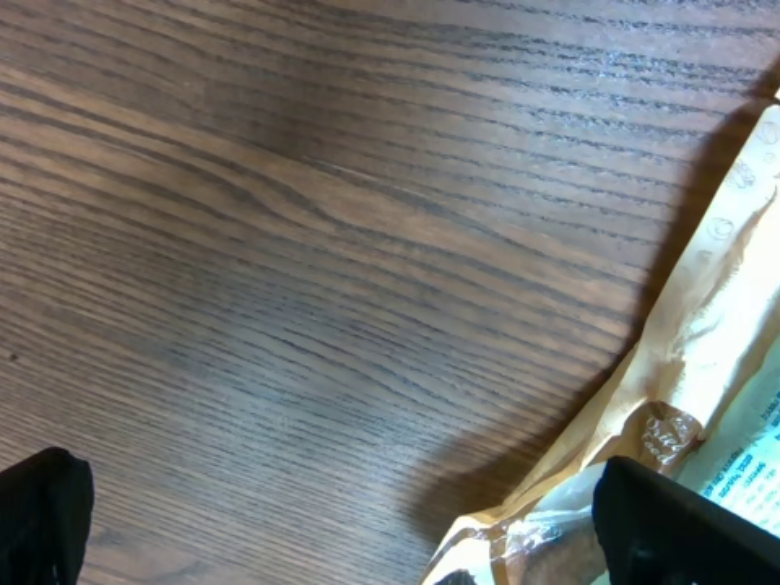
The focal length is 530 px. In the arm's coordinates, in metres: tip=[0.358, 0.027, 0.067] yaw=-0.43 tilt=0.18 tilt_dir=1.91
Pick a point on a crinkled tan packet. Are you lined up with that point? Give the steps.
Crinkled tan packet: pixel (774, 238)
Going straight down, the gripper lands at: (364, 327)
Offset right in the picture ≈ 0.107 m
Offset up in the picture ≈ 0.034 m
Picture right, in the arm's axes = (cos(yaw), sin(yaw)) = (cos(-0.43), sin(-0.43)) = (0.909, -0.417)
Picture up, in the arm's axes = (-sin(yaw), cos(yaw)) = (0.417, 0.909)
Move = offset right × picture right + offset up × picture up = 0.107 × (0.909, -0.417) + 0.034 × (0.417, 0.909) = (0.111, -0.014) m
New position = tip + move = (0.358, 0.027) + (0.111, -0.014) = (0.469, 0.013) m
Length of the move = √(0.111² + (-0.014)²) = 0.112 m
Lined up (within 0.02 m)? 0.112 ≥ 0.02, so no
